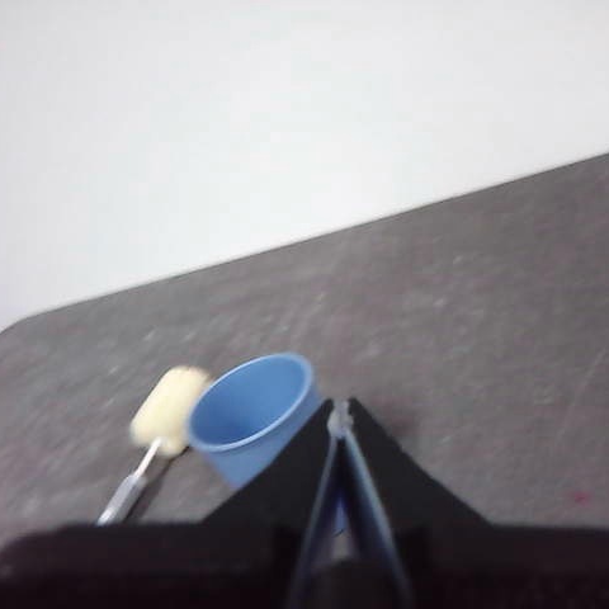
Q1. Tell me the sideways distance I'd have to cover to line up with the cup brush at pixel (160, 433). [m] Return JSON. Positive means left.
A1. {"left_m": 0.157}

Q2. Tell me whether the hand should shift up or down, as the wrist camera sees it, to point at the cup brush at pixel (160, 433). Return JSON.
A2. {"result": "down"}

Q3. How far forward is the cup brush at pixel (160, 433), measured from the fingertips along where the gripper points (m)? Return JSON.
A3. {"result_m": 0.312}

